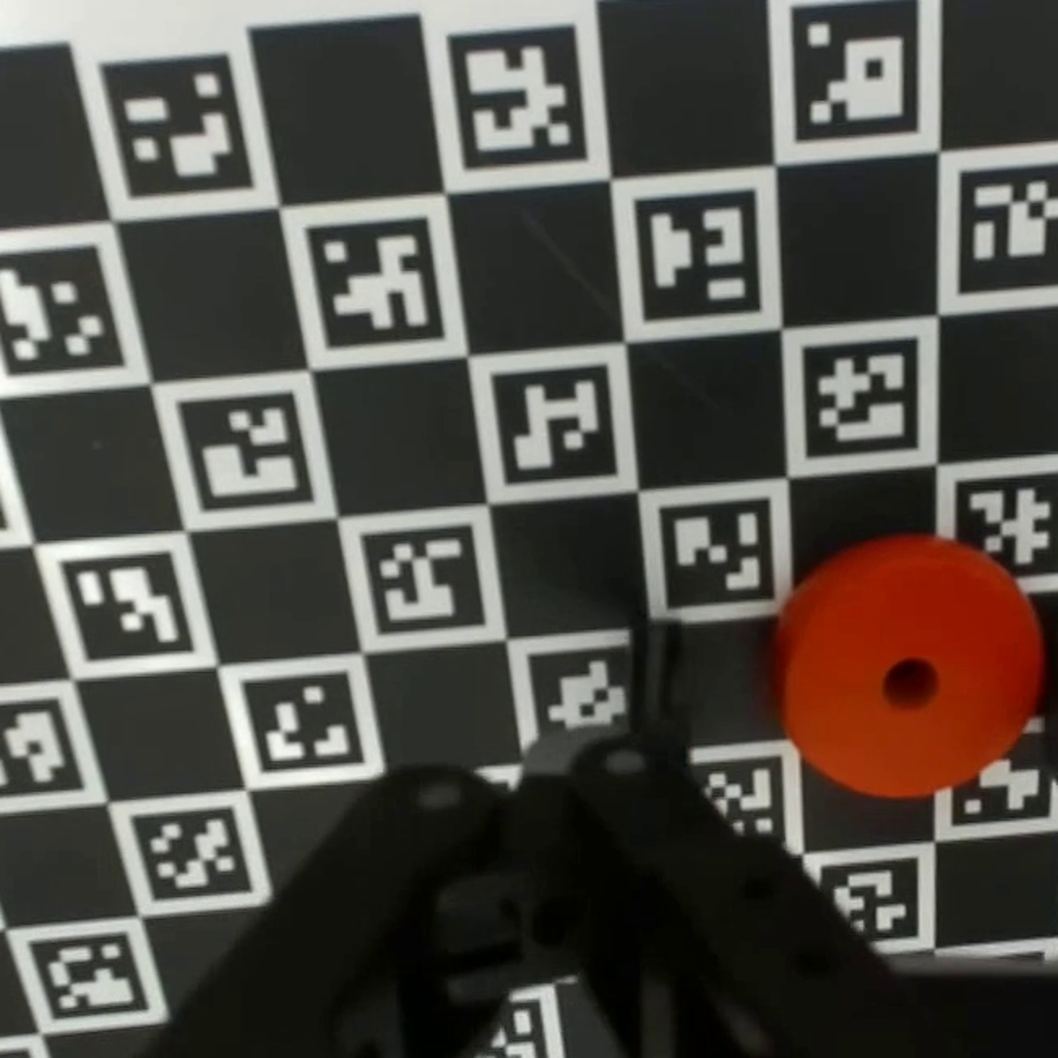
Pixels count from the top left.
Prompt: What's the straight distance from the ungripped orange circle seen at (909, 630) over to the checkerboard seen at (414, 429)? Measure in centimetres. Roughly is fine.
Response: Approx. 7 centimeters

Prompt: How wide is the ungripped orange circle, for grasping purposes? Measure in centimetres. Roughly is fine.
Response: Approx. 4 centimeters

Prompt: Checking: how far is the checkerboard from my camera right now? Measure in centimetres. Roughly is fine.
Response: Approx. 15 centimeters

